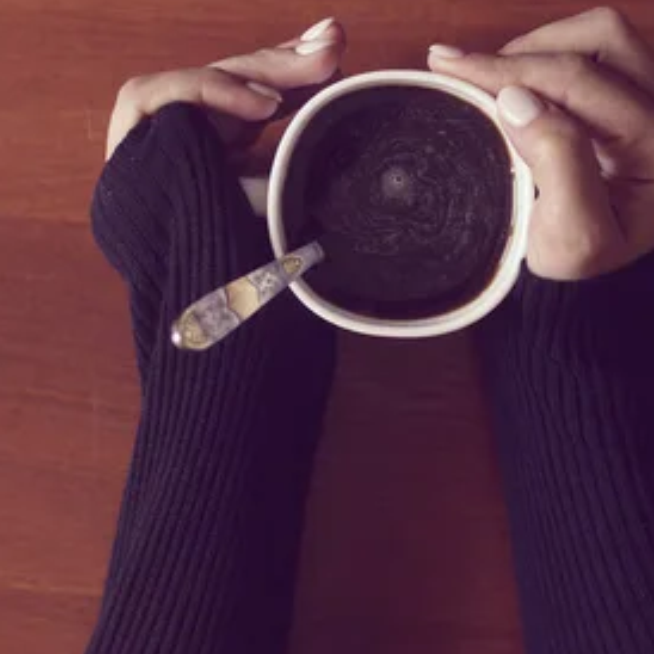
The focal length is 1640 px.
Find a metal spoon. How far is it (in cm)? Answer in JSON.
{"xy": [239, 299], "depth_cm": 54.6}
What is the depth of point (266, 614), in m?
0.610
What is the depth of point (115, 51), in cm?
68.1
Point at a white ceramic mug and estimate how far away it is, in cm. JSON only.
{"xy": [368, 323], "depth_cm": 54.6}
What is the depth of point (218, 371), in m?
0.620
